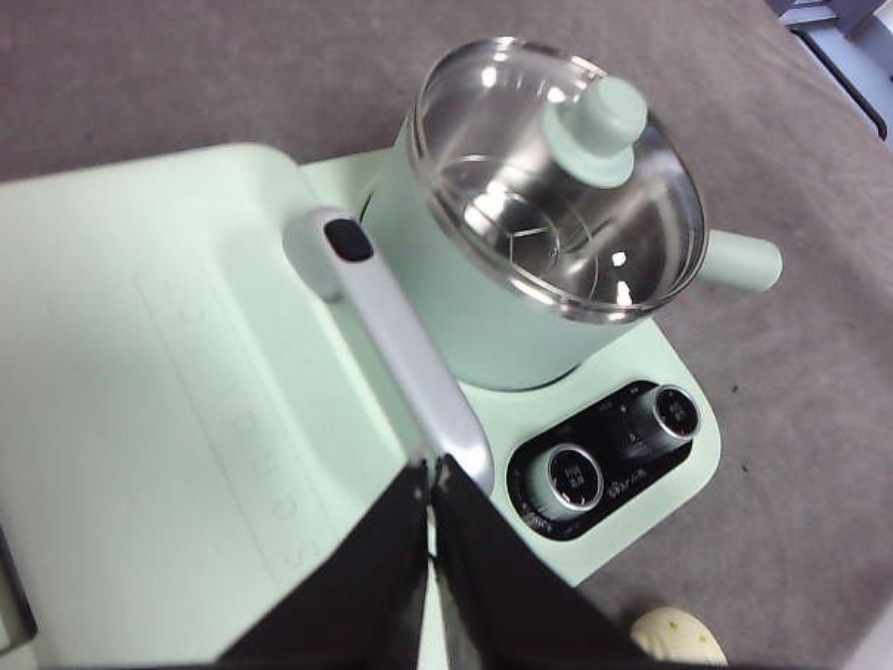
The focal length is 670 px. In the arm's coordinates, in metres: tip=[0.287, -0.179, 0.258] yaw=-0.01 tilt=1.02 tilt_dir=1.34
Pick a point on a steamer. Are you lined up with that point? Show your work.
Steamer: pixel (495, 318)
Where the gripper would land if lowered vertically: below the image
Offset right in the image ≈ 0.067 m
Offset up in the image ≈ 0.124 m
Image right, in the arm's axes = (cos(yaw), sin(yaw)) = (cos(-0.01), sin(-0.01)) = (1.000, -0.010)
Image up, in the arm's axes = (-sin(yaw), cos(yaw)) = (0.010, 1.000)
Move = offset right × image right + offset up × image up = 0.067 × (1.000, -0.010) + 0.124 × (0.010, 1.000) = (0.068, 0.123) m
Target = tip + move = (0.287, -0.179) + (0.068, 0.123) = (0.355, -0.056) m
Length of the move = √(0.068² + 0.123²) = 0.141 m
Lined up (within 0.02 m)? 0.141 ≥ 0.02, so no
